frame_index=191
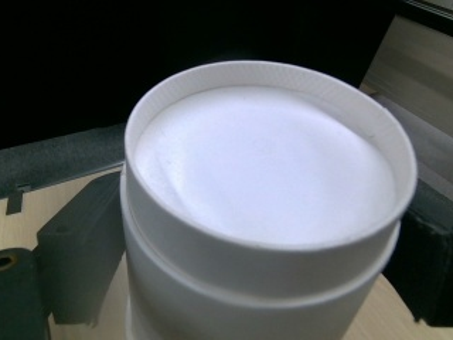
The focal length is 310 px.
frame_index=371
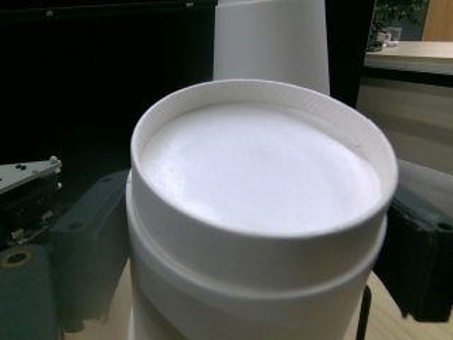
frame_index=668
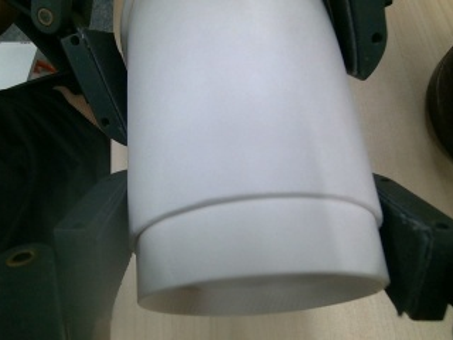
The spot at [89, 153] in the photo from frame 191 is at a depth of 1.51 m.
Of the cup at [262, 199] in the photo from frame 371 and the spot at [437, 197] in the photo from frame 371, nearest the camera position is the cup at [262, 199] in the photo from frame 371.
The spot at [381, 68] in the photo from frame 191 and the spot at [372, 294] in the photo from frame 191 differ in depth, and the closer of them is the spot at [372, 294] in the photo from frame 191.
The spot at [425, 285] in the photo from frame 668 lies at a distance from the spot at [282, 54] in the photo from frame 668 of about 0.06 m.
